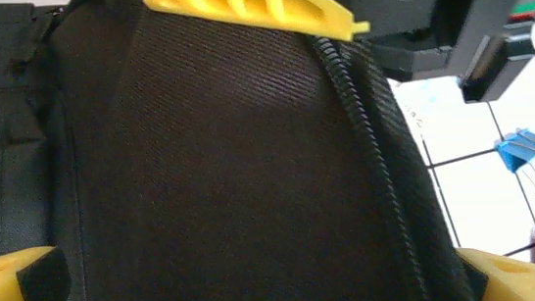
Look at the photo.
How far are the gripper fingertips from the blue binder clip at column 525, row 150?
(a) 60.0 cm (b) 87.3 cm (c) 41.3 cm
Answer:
c
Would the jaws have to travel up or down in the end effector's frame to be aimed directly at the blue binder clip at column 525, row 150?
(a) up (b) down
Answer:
b
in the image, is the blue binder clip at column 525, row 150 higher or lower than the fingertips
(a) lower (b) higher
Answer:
b
